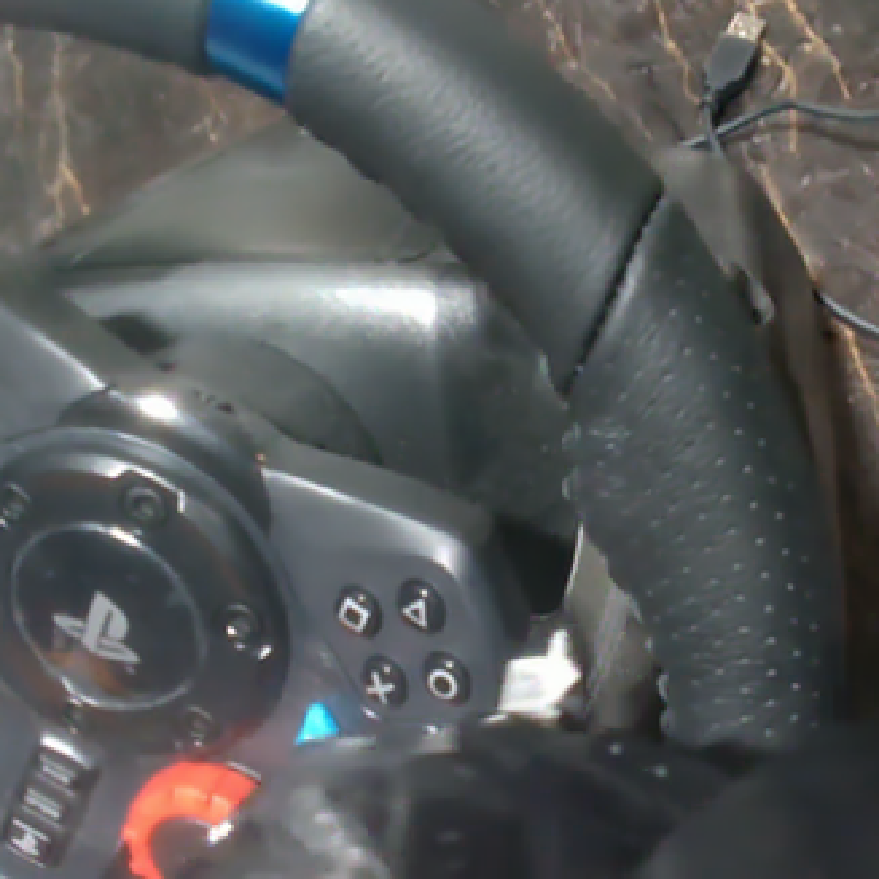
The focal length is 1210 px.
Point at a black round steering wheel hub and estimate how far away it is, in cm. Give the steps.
Location: (108, 552)
Edge pixels: (54, 433), (186, 745)
Size in the image = sqrt((186 - 54)^2 + (745 - 433)^2) = 339 px
True size: about 6.7 cm
Depth = focal length * true size / size in the image = 1210 * 6.7 / 339 = 23.9 cm
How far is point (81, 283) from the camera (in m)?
0.29
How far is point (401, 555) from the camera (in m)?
0.21
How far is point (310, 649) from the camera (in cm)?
22.4
